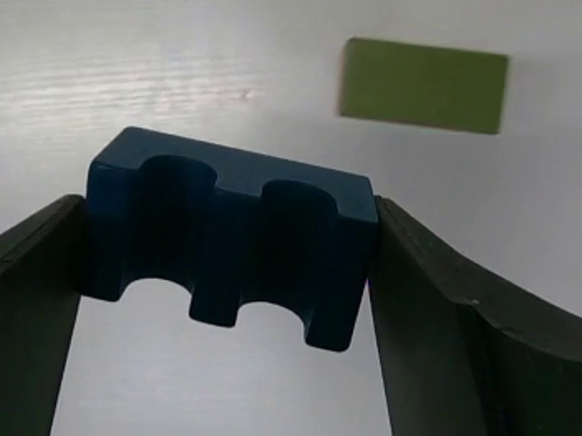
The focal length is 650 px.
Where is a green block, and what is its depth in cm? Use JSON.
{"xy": [398, 83], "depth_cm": 24.1}
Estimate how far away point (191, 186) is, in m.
0.14
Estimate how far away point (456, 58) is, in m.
0.24
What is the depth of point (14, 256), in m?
0.10
